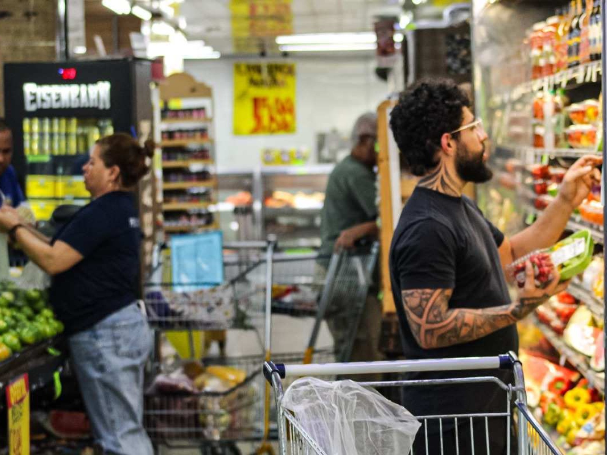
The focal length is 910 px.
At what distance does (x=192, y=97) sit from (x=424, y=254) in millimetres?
8374

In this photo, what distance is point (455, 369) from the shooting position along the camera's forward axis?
257cm

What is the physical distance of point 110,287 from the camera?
430cm

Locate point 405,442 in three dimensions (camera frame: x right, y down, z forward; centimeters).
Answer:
(24, 51, 217)

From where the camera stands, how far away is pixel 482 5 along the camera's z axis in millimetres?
4864

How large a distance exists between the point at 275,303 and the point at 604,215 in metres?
3.41

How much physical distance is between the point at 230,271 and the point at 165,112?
18.7 ft

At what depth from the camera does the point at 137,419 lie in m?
4.38

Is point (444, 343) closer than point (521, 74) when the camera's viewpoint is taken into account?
Yes

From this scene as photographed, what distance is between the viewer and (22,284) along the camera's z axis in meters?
4.31

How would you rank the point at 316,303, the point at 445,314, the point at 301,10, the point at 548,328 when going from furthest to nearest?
1. the point at 301,10
2. the point at 316,303
3. the point at 548,328
4. the point at 445,314

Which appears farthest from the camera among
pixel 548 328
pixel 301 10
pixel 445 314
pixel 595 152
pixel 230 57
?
pixel 230 57

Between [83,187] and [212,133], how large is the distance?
593cm

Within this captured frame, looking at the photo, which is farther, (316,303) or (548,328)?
(316,303)

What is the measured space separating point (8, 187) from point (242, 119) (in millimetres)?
9943

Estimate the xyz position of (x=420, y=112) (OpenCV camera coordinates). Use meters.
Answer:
(0.37, -0.36, 2.88)

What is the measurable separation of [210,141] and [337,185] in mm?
5193

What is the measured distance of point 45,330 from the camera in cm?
404

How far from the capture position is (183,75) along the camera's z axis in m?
10.6

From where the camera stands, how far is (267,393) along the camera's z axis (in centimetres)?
475

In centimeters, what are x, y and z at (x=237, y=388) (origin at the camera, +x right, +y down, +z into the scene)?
(-35, 84, 476)

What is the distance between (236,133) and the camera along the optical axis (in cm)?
1511

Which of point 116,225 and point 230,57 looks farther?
point 230,57
